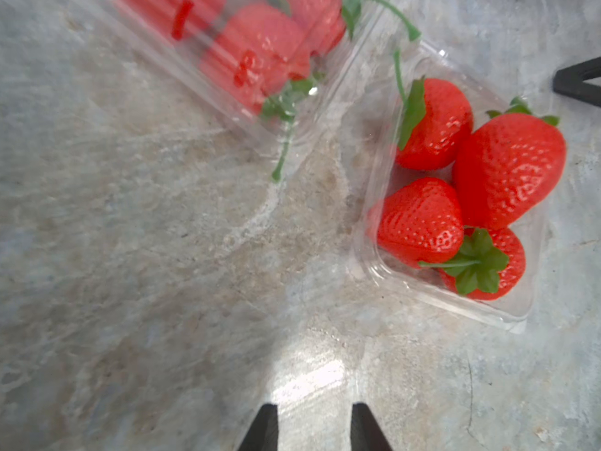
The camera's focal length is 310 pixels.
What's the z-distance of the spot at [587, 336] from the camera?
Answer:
~20.6 centimetres
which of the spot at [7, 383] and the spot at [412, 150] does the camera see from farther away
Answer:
the spot at [412, 150]
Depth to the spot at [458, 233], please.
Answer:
~13.1 centimetres
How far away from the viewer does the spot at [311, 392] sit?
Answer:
~13.9 centimetres
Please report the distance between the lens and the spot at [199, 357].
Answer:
~12.6 centimetres
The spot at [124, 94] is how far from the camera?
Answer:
~13.0 centimetres
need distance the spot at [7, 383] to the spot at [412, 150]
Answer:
~17.8 centimetres
